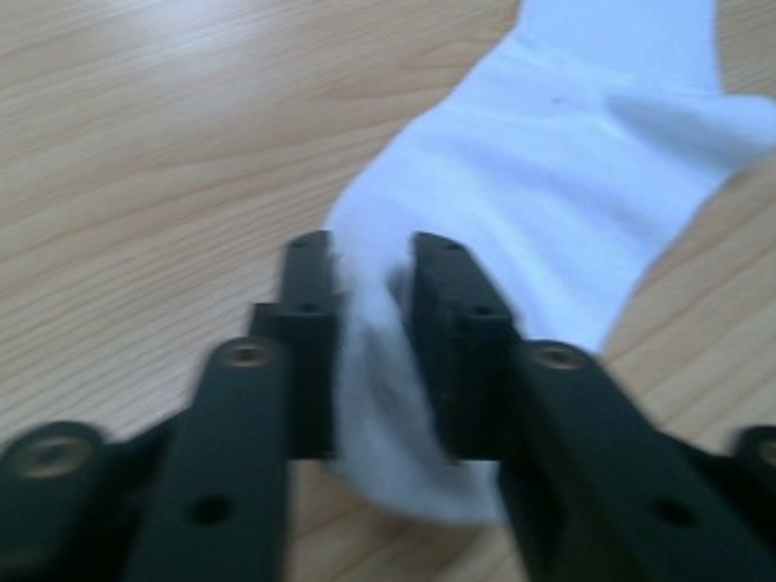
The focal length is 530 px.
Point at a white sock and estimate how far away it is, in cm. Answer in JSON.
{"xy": [561, 168], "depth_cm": 16.2}
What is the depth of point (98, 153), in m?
0.159
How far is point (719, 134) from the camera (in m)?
0.167
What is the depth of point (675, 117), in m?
0.169
